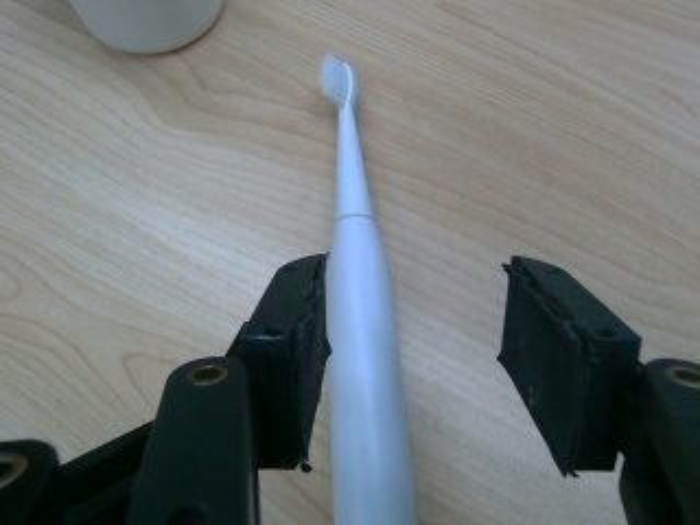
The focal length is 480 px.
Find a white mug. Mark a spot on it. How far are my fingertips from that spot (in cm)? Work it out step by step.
Where the fingertips would meet: pixel (412, 298), depth ≈ 11.2 cm
White mug: pixel (147, 25), depth ≈ 21.5 cm
Ahead = object depth − fingertip depth = 21.5 − 11.2 = 10.3 cm
Right of the fingertips ≈ -11.3 cm
Down from the fingertips ≈ -11.7 cm
Total distance = √(ahead² + right² + down²) = √(10.3² + (-11.3)² + (-11.7)²) = 19.3 cm
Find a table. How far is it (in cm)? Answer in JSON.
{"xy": [681, 165], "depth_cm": 20.7}
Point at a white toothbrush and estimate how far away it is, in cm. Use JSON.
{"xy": [359, 329], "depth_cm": 16.1}
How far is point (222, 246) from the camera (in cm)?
19.2
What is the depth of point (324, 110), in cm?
21.9
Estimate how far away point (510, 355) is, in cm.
9.8
